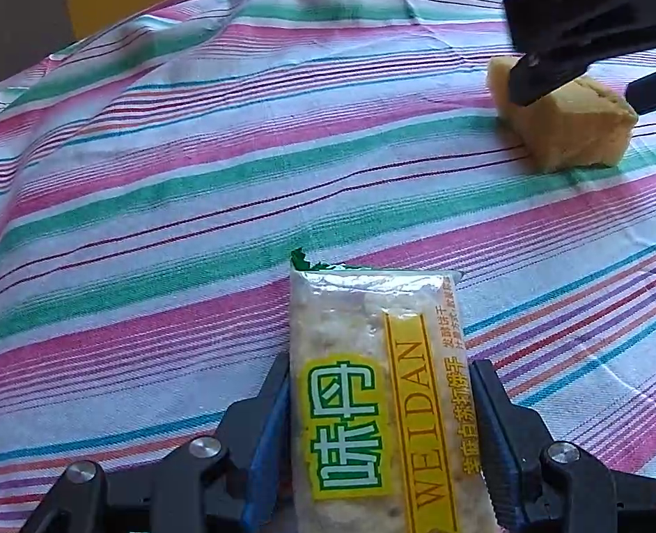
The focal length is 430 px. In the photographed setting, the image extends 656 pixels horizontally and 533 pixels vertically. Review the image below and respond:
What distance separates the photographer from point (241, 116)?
19.8 centimetres

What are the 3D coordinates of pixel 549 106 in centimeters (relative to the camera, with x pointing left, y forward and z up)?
(-9.3, 15.7, 6.9)

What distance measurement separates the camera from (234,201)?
16.6 cm

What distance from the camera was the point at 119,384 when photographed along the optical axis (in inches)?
4.74

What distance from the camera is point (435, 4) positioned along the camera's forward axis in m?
0.278

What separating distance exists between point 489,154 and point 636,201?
0.261 ft

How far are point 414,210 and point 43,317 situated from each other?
0.149 m

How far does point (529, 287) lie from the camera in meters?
0.140

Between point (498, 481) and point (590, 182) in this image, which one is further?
point (590, 182)

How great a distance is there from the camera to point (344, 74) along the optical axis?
0.222m

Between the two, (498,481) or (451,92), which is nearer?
(498,481)

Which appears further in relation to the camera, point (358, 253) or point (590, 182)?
point (590, 182)

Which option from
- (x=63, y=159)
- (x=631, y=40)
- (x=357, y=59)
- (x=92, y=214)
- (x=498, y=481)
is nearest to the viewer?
(x=498, y=481)

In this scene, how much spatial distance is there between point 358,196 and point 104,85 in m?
0.181

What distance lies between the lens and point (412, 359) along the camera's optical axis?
0.338 feet

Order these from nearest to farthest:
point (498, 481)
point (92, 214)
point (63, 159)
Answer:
point (498, 481)
point (92, 214)
point (63, 159)

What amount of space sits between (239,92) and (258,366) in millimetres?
151

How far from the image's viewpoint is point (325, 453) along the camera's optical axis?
3.53 inches

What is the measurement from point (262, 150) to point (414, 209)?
0.237 ft

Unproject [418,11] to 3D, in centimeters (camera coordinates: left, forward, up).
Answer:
(-6.2, 26.9, 18.8)

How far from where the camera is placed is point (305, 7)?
0.246 metres

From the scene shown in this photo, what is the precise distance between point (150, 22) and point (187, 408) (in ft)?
0.830

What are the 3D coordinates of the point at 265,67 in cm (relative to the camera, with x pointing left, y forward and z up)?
(3.8, 22.4, 11.2)
